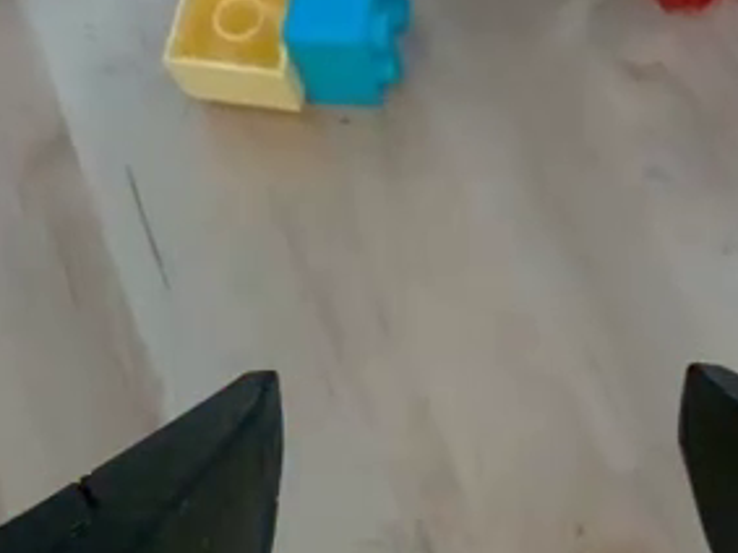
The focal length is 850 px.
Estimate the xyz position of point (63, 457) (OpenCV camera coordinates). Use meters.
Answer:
(-0.074, 0.044, 0.211)

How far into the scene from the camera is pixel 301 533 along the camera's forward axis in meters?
0.197

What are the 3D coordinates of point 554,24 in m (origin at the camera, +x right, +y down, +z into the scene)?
(0.049, -0.067, 0.223)

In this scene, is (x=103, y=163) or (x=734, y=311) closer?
(x=734, y=311)

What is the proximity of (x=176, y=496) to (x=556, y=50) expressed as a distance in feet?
0.589

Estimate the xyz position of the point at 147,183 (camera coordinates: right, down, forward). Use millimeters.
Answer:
(-58, -24, 229)

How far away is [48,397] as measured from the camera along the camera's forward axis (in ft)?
0.710

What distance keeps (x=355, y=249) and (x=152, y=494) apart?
14.4 centimetres

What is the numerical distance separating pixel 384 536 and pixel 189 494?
0.128m

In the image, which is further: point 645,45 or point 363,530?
point 645,45

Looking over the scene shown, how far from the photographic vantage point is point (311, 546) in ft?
0.642

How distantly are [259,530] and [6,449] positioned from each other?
14.3 cm

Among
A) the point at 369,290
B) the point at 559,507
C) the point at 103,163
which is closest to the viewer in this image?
the point at 559,507

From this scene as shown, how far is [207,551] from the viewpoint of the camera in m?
0.078

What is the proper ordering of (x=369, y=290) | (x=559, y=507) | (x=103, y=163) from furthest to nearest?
(x=103, y=163) > (x=369, y=290) > (x=559, y=507)

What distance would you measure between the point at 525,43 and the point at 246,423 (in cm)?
16.3

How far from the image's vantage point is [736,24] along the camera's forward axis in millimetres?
215

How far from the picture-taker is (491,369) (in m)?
0.200

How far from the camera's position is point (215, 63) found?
0.209 meters

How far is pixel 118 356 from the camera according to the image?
0.711 feet

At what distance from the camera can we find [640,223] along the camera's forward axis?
8.04 inches

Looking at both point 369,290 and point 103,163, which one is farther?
point 103,163

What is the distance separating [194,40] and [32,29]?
6.3 centimetres
